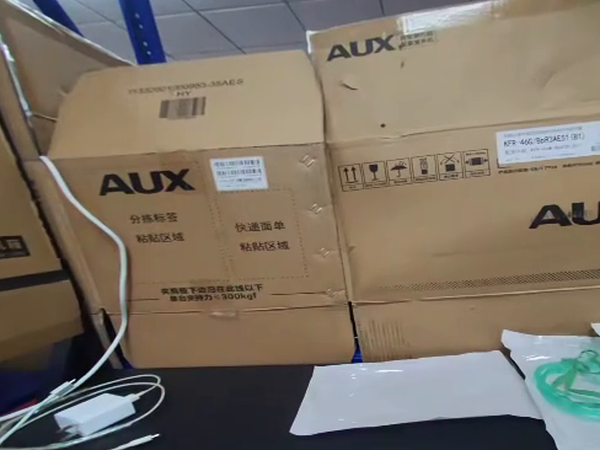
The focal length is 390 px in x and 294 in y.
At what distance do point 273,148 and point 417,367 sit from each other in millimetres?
396

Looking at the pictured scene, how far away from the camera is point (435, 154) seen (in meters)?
0.465

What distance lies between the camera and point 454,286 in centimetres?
43.7

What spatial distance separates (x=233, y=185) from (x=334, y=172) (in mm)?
127

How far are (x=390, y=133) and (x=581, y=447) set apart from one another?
0.469 metres

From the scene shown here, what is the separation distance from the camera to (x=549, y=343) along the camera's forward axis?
0.410m

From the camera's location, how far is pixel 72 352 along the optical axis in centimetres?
61.8

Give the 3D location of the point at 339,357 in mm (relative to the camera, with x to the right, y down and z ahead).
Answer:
(51, 245, 516)

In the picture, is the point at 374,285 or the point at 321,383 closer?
the point at 321,383

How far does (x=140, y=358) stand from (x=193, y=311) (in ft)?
0.451

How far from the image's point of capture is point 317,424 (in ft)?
1.077

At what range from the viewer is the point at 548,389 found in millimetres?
320

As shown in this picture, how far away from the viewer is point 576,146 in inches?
16.06

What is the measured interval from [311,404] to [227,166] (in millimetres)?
383

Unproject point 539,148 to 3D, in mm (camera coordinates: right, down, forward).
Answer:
(268, -117, 421)

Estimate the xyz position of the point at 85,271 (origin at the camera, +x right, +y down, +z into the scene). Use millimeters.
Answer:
(-288, 94, 629)

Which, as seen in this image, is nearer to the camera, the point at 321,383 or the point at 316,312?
the point at 321,383

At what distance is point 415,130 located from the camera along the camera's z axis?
1.572ft

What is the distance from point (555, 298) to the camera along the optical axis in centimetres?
42.8

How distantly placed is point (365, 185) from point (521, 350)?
33.1 cm
